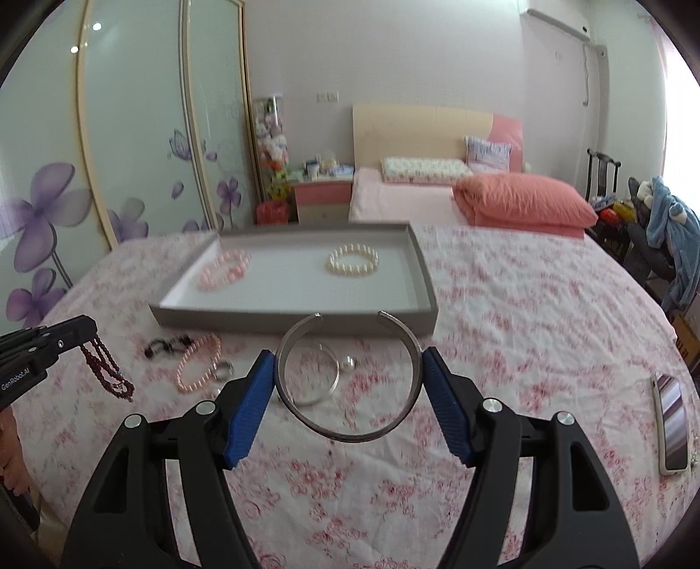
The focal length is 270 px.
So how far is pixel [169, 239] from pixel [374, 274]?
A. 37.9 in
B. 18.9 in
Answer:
B.
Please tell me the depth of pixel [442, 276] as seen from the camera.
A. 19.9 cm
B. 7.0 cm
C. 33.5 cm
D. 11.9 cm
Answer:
C.
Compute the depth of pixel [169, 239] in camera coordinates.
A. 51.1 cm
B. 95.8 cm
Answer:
A.
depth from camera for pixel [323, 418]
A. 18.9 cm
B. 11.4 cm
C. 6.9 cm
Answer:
A.
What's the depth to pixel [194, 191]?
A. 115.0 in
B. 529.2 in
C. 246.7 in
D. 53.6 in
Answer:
D.
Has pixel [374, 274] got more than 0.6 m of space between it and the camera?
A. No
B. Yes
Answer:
A.
